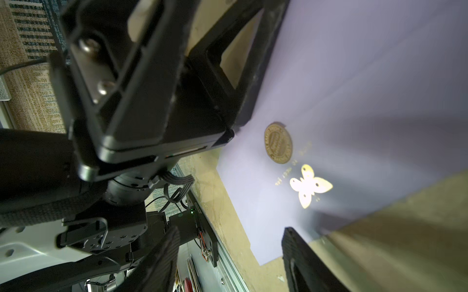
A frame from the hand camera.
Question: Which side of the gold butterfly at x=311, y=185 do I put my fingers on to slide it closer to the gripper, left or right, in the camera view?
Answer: right

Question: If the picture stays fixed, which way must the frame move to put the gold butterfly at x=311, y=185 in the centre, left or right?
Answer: right

